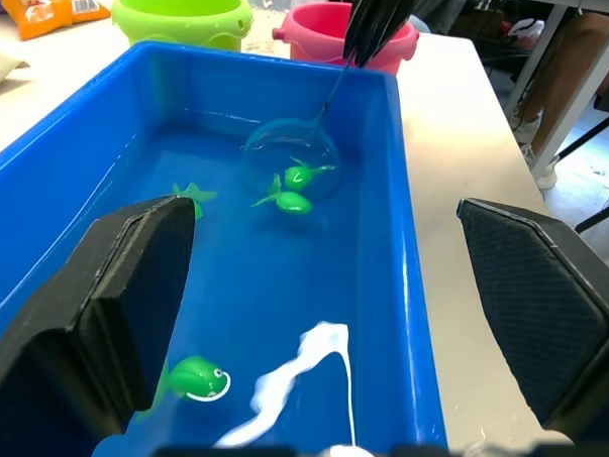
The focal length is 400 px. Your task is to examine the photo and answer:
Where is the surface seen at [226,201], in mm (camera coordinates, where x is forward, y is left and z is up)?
(264, 52, 18)

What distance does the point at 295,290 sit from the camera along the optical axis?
21.6 centimetres

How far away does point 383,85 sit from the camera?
26.7 cm

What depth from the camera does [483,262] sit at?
0.090m

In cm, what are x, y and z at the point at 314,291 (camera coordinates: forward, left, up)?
(21.7, -0.5, -3.4)

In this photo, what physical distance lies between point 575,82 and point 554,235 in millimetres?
1415

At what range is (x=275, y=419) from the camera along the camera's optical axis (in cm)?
16.5

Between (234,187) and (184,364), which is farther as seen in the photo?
(234,187)

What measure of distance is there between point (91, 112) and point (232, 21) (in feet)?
0.478

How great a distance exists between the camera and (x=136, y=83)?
278mm

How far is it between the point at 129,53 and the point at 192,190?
0.345 feet

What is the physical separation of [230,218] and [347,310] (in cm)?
9.6

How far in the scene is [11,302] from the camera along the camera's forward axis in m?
0.193

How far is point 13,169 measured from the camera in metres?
0.185

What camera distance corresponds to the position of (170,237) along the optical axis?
7.7 cm

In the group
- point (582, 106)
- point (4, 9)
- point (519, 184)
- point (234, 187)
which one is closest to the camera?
point (234, 187)

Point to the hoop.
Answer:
(291, 158)

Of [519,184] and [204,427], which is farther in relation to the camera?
[519,184]
